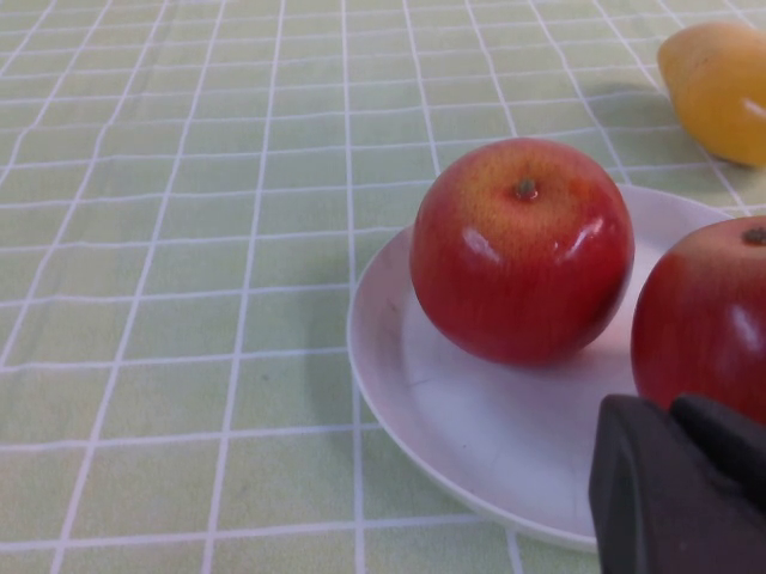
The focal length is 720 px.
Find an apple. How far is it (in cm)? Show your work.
Position in the image: (522, 248)
Edge pixels: (485, 358), (557, 142)
Apparent span = √((557 - 485)² + (358 - 142)²) = 228 px
Real span ≈ 8.0 cm
Depth = focal length × real span / apparent span = 720 × 8.0 / 228 = 25.3 cm
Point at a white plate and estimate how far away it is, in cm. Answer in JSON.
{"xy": [500, 435], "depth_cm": 25.8}
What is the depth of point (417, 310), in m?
0.308
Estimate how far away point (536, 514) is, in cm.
23.4
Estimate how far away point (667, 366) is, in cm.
22.1
